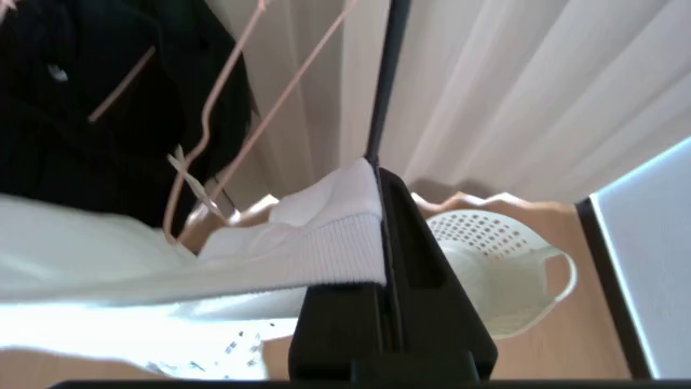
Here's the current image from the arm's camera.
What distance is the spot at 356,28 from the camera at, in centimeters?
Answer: 67.7
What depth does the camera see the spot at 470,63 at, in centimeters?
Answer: 75.8
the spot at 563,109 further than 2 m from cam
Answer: no
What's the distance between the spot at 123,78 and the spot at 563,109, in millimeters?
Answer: 971
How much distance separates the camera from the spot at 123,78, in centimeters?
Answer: 46.0
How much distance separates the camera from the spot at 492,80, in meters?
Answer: 0.817
